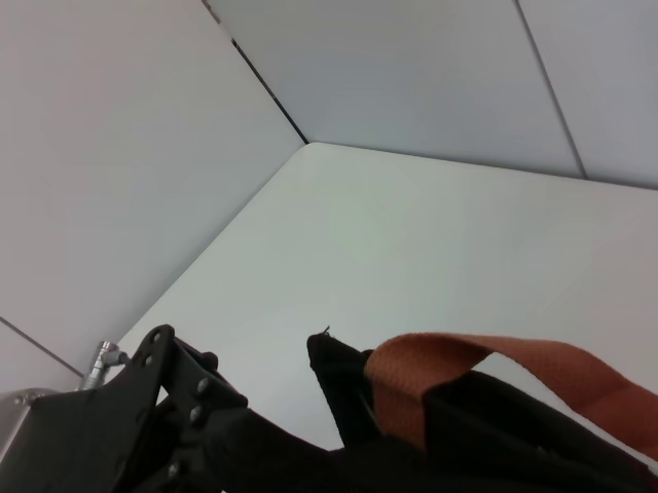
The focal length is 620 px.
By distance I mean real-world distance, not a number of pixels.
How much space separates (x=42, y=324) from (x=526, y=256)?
528mm

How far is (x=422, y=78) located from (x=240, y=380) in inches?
12.57

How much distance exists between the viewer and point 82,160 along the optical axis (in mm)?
684

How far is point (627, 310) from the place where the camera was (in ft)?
1.359

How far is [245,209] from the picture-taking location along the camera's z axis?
0.805m

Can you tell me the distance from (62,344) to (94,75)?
1.000ft

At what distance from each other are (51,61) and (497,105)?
0.447 meters

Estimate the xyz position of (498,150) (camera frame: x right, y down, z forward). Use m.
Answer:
(0.144, -0.087, 0.555)

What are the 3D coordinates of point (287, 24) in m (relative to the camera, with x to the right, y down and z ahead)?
(-0.048, -0.222, 0.620)

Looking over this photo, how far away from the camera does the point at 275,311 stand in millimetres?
624

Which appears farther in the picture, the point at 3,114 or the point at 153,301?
the point at 153,301

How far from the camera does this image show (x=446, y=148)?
0.607m

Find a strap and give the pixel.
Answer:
[448, 355]

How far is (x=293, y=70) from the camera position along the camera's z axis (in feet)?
2.253

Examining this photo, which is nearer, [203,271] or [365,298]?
[365,298]

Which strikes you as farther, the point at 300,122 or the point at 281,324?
the point at 300,122

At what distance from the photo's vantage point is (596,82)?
0.417 m

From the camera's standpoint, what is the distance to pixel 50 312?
0.704m
